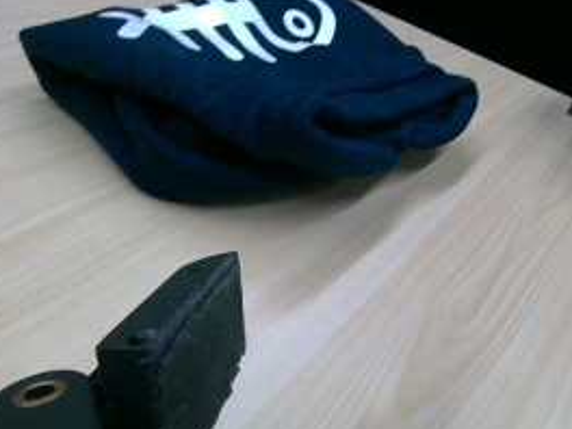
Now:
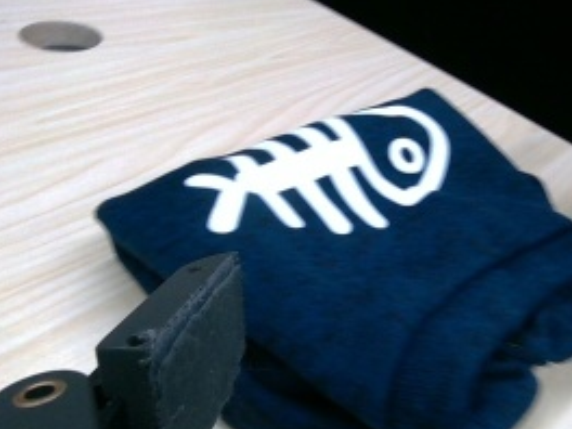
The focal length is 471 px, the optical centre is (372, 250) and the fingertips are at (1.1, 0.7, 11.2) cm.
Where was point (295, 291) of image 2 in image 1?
[196, 80]
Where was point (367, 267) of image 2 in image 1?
[254, 77]
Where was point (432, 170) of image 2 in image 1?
[321, 35]
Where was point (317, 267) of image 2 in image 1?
[212, 72]
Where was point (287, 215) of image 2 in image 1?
[188, 43]
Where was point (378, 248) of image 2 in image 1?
[266, 70]
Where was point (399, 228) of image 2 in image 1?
[286, 63]
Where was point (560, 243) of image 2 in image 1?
[427, 79]
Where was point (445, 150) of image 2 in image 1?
[333, 22]
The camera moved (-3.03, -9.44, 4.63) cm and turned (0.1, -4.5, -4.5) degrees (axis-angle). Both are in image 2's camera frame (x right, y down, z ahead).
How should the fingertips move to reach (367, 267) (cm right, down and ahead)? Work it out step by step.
In image 1: (254, 77)
Lens distortion: small
With the camera's turn undone = (254, 77) rotated by (-0.1, 4.5, 4.5) degrees = (306, 73)
Shift in y = 73 − 267 = -194 px
Pixels from centre = 73 − 250 = -177 px
Depth = (focal length × move down − pixels from centre × move ahead) / shift = (471 × (-9.44) − (-177) × 4.63) / (-194) = (-4446.24 − (-819.51)) / (-194) = -3626.73 / (-194) = 18.7 cm
Right of the camera = (x − centre x) × depth / focal length = (367 − 372) × 18.7 / 471 = -0.2 cm
Down from the camera = (y − centre y) × depth / focal length = (267 − 250) × 18.7 / 471 = 0.7 cm
Offset = (right, down, depth) − fingertips = (-0.2, 0.7, 18.7) − (1.1, 0.7, 11.2) = (-1.3, 0.0, 7.5) cm
Between the fingers? no
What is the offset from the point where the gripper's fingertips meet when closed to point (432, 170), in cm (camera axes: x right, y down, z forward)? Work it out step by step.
In image 1: (321, 35)
Lens distortion: small
With the camera's turn undone = (321, 35) rotated by (-0.1, 4.5, 4.5) degrees = (375, 35)
Shift in y = 35 − 170 = -135 px
Pixels from centre = 35 − 250 = -215 px
Depth = (focal length × move down − pixels from centre × move ahead) / shift = (471 × (-9.44) − (-215) × 4.63) / (-135) = (-4446.24 − (-995.45)) / (-135) = -3450.79 / (-135) = 25.6 cm
Right of the camera = (x − centre x) × depth / focal length = (432 − 372) × 25.6 / 471 = 3.3 cm
Down from the camera = (y − centre y) × depth / focal length = (170 − 250) × 25.6 / 471 = -4.3 cm
Offset = (right, down, depth) − fingertips = (3.3, -4.3, 25.6) − (1.1, 0.7, 11.2) = (2.2, -5.0, 14.4) cm
Between the fingers? no
